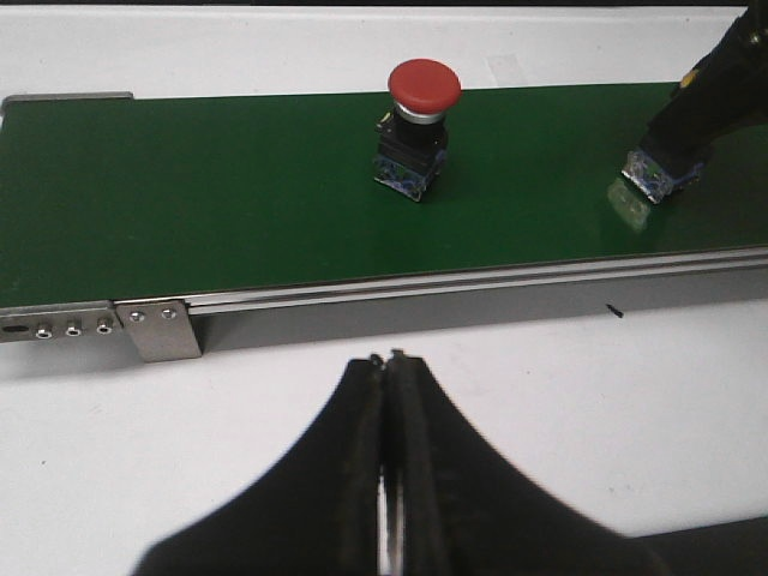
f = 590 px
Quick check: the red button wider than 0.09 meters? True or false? false
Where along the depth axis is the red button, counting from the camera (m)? 0.294
